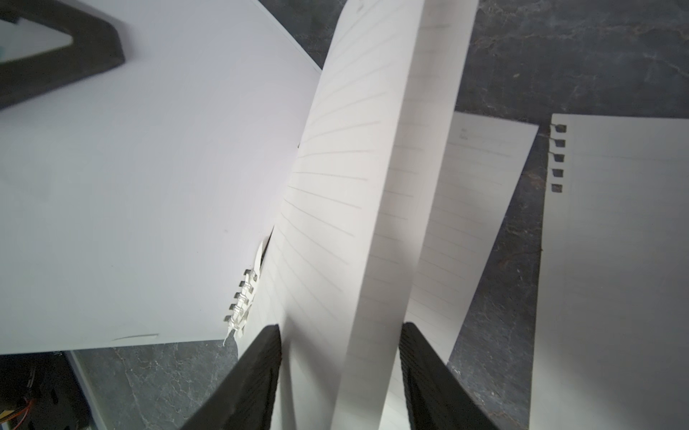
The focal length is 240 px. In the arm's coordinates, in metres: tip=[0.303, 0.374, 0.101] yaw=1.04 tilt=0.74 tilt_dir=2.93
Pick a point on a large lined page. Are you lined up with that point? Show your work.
Large lined page: at (611, 371)
Going straight down, the gripper lands at: (340, 346)
Offset right in the picture ≈ 0.133 m
Offset up in the picture ≈ -0.023 m
Picture right, in the arm's axes = (cos(yaw), sin(yaw)) = (cos(1.04), sin(1.04)) = (0.506, 0.862)
Picture up, in the arm's axes = (-sin(yaw), cos(yaw)) = (-0.862, 0.506)
Move = offset right · picture right + offset up · picture up = 0.133 · (0.506, 0.862) + (-0.023) · (-0.862, 0.506) = (0.087, 0.103) m
Goal = tip + move = (0.303, 0.374) + (0.087, 0.103) = (0.390, 0.477) m
Distance to move = √(0.087² + 0.103²) = 0.135 m
Lined up (within 0.02 m)? 0.135 ≥ 0.02, so no
